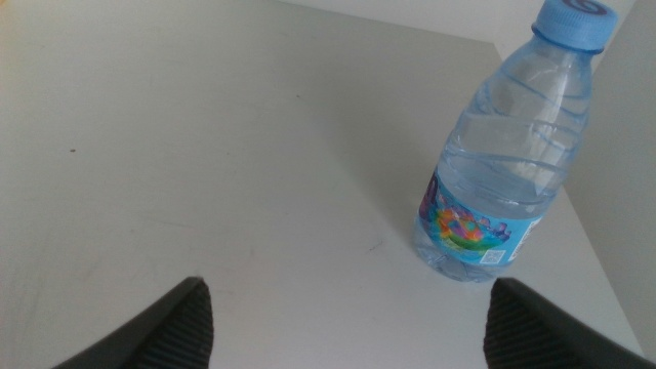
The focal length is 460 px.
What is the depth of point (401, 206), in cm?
33.4
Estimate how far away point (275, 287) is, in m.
0.263
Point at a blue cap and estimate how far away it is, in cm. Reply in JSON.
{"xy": [575, 24], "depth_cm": 19.6}
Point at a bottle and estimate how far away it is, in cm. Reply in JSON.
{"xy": [514, 141], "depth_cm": 22.7}
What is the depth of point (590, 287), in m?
0.308
